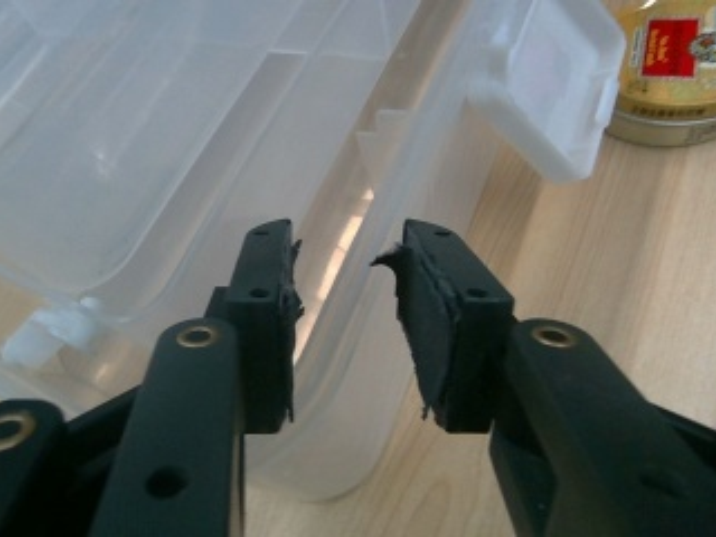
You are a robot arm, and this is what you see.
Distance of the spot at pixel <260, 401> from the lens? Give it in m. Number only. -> 0.079
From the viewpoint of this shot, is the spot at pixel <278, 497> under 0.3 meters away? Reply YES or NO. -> YES.
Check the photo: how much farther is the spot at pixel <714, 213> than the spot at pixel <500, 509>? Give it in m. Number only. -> 0.037
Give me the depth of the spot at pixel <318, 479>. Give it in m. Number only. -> 0.166
